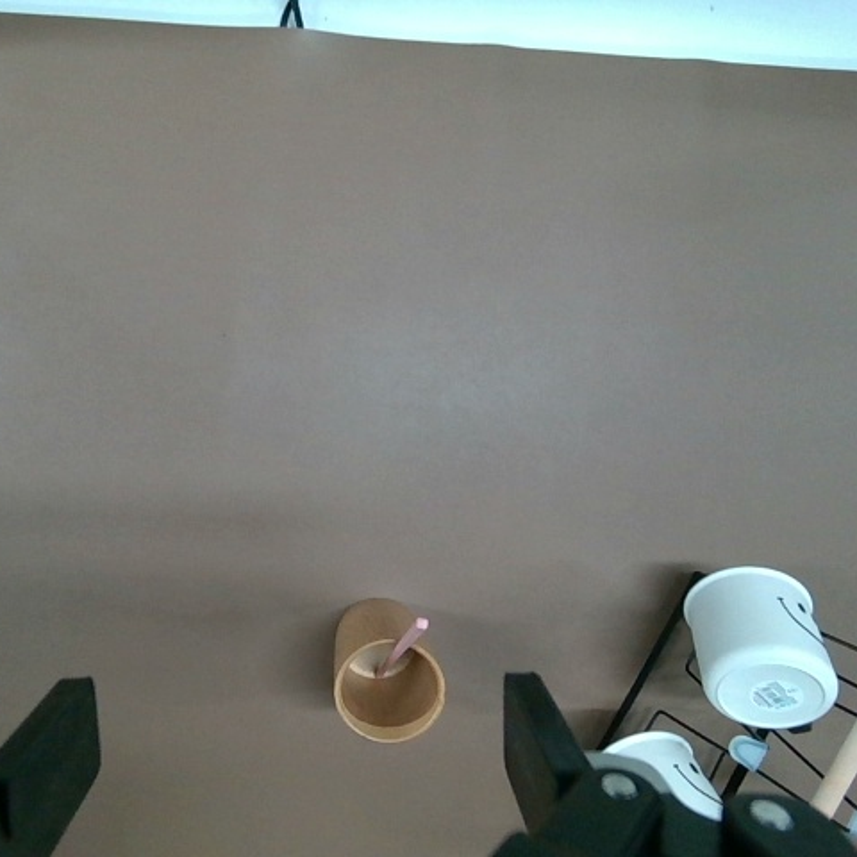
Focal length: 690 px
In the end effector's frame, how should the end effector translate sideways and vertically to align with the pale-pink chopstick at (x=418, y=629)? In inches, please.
Right: 2.5 inches and down: 4.8 inches.
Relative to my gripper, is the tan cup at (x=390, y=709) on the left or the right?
Right.
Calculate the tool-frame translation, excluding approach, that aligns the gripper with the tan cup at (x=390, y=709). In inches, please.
Right: 1.9 inches and down: 8.4 inches.
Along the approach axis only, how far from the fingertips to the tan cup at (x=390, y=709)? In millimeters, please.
~376 millimeters.
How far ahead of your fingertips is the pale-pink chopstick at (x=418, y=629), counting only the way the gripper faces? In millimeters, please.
~322 millimeters.
